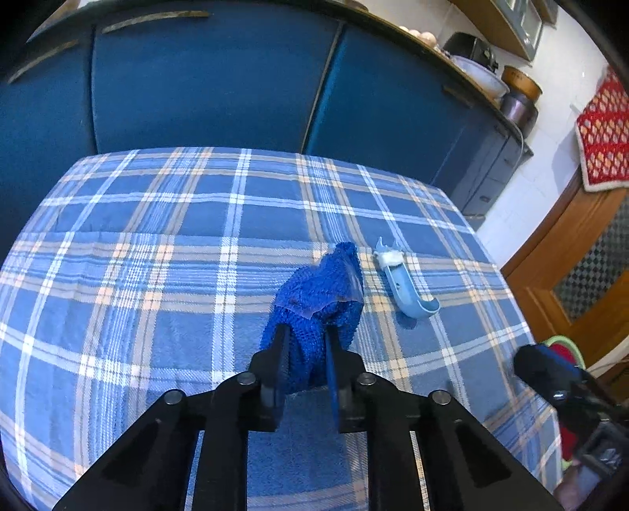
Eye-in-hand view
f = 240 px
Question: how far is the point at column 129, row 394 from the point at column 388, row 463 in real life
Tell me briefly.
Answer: roughly 12.3 cm

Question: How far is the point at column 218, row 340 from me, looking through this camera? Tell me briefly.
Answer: About 12.3 cm.

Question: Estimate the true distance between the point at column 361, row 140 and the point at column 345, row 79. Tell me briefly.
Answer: Best guess: 14.9 cm.

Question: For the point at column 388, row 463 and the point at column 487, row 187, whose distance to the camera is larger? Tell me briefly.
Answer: The point at column 487, row 187 is deeper.

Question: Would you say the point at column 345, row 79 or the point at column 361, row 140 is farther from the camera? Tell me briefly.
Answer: That would be the point at column 361, row 140.

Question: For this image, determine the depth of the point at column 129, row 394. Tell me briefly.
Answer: Approximately 8.8 cm.

